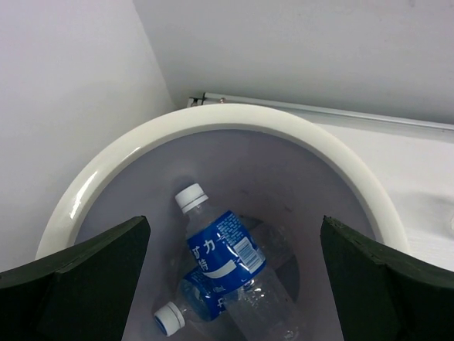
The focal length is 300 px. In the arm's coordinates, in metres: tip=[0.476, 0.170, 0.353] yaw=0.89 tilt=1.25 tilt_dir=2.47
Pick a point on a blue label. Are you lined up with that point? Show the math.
Blue label: at (228, 255)
Going straight down, the gripper lands at: (241, 265)
Offset right in the image ≈ -0.013 m
Offset up in the image ≈ 0.009 m
Image right, in the arm's axes = (cos(yaw), sin(yaw)) = (cos(0.89), sin(0.89)) = (0.629, 0.777)
Image up, in the arm's axes = (-sin(yaw), cos(yaw)) = (-0.777, 0.629)
Move = offset right × image right + offset up × image up = -0.013 × (0.629, 0.777) + 0.009 × (-0.777, 0.629) = (-0.015, -0.004) m
New position = tip + move = (0.476, 0.170) + (-0.015, -0.004) = (0.461, 0.166) m
Distance to move = √((-0.015)² + (-0.004)²) = 0.016 m
Lined up (within 0.02 m)? 0.016 < 0.02, so yes
